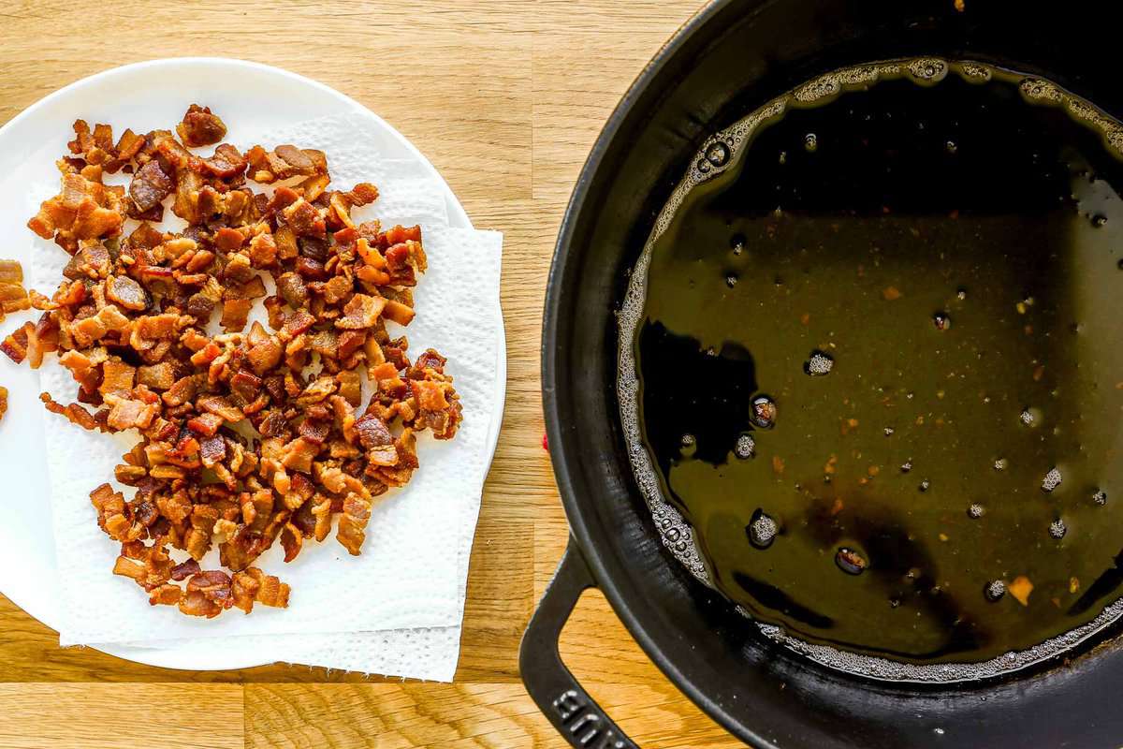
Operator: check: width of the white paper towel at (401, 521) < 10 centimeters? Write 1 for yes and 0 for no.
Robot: 0
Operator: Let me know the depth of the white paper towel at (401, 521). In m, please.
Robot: Along the camera's viewing axis, the white paper towel at (401, 521) is 0.498 meters out.
